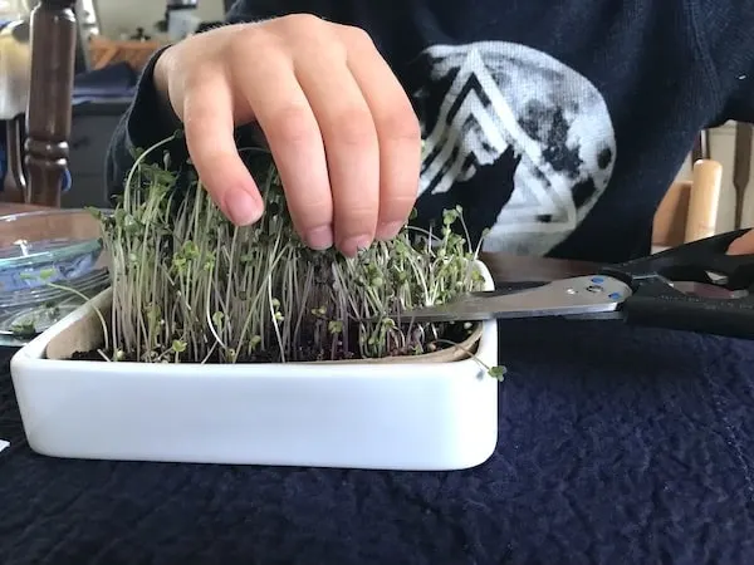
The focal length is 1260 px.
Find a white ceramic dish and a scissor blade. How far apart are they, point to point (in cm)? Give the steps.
White ceramic dish: pixel (260, 409), depth ~ 37.5 cm
Scissor blade: pixel (530, 301), depth ~ 41.1 cm
Gap in the image plane ~ 9.0 cm
Depth gap = 41.1 - 37.5 = 3.6 cm
Total distance = sqrt(gap in the image plane**2 + depth gap**2) = sqrt(9.0**2 + 3.6**2) = 9.7 cm
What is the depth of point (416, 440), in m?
0.374
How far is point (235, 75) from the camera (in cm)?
42.0
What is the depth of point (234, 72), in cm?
42.2
